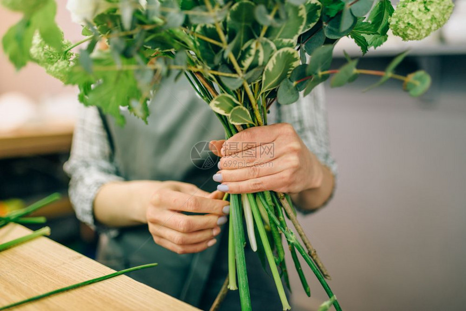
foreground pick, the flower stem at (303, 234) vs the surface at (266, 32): The surface at (266, 32).
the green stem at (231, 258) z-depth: 18.2 inches.
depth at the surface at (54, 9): 14.2 inches.
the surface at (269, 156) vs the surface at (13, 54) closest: The surface at (13, 54).
